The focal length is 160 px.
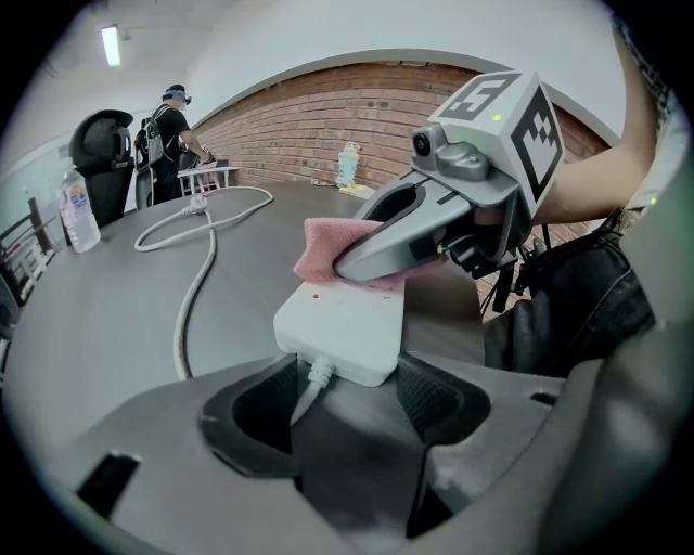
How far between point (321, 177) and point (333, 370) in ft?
3.495

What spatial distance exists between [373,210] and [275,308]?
0.401 feet

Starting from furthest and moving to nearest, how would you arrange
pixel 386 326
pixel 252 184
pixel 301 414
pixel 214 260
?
pixel 252 184 > pixel 214 260 > pixel 386 326 > pixel 301 414

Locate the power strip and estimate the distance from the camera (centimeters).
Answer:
(342, 326), 10.2 centimeters

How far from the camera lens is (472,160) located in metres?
0.073

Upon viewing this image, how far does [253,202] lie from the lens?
14.77 inches

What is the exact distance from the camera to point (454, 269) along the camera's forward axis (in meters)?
0.276

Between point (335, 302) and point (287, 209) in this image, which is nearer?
point (335, 302)

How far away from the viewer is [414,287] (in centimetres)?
20.6

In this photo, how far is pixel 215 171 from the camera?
1.249 m

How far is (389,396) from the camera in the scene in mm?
98

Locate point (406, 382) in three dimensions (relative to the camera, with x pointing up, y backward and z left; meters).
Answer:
(-0.056, -0.075, -0.031)

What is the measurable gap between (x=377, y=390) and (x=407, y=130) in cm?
90.7

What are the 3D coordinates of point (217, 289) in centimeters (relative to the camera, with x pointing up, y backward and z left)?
(-1.4, -13.9, 13.0)

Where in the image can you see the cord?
(196, 283)

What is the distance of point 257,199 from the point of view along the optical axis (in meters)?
0.395

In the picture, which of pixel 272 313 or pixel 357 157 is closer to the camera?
pixel 272 313

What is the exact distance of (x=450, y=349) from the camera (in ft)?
0.448

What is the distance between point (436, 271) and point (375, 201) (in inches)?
7.00
